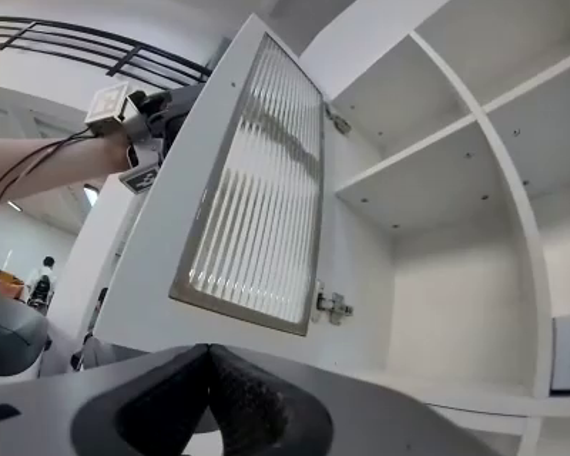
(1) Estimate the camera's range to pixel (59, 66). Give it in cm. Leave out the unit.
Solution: 91.2
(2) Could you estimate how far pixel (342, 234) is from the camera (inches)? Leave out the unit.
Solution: 16.3
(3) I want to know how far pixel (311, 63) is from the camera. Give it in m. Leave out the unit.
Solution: 1.603
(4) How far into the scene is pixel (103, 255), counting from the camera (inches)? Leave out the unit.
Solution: 35.3
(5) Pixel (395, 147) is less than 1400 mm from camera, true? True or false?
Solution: True.
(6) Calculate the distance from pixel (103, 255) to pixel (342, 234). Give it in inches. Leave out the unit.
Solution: 47.2
